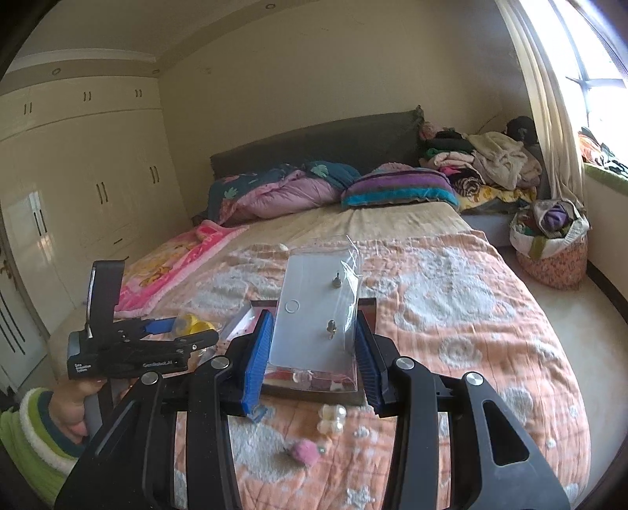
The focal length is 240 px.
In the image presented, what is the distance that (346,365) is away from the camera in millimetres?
104

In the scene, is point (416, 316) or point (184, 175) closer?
point (416, 316)

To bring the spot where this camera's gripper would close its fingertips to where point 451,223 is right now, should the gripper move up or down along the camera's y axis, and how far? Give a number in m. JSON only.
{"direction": "up", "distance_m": 0.169}

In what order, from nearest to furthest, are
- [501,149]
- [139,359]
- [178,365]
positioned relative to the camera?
[139,359] → [178,365] → [501,149]

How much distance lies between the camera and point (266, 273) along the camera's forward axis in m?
0.757

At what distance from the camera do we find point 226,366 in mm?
74

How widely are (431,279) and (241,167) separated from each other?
2.227 metres

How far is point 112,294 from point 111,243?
250.5 centimetres

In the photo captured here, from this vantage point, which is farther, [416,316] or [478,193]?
[478,193]

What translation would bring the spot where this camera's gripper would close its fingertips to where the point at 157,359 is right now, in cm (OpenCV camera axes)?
(-13.8, 5.4, 3.8)

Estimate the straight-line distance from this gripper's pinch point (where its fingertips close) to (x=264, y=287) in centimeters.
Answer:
56.3

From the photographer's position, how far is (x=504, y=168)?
3.685ft

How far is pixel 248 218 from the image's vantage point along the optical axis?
1.527 m

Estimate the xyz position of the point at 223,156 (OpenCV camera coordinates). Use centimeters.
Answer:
(-96.1, -108.8, 231.3)

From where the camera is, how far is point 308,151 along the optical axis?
2049 millimetres

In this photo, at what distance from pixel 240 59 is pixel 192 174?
1532mm

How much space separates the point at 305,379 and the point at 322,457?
124 millimetres

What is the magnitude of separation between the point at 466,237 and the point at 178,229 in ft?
10.021

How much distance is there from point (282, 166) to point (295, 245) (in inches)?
35.08

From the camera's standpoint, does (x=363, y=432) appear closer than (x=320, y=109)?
Yes

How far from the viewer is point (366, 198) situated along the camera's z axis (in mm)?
1237

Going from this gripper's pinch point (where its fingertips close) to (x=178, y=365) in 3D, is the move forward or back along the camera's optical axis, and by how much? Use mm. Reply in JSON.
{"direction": "forward", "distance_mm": 48}

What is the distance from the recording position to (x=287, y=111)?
2108mm

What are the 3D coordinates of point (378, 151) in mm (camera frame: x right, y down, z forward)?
(570, -905, 1872)

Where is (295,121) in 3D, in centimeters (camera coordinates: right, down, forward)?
(-17.0, -135.6, 213.3)

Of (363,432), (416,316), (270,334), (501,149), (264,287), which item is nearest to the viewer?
(270,334)

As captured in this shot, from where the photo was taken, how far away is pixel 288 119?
213.6cm
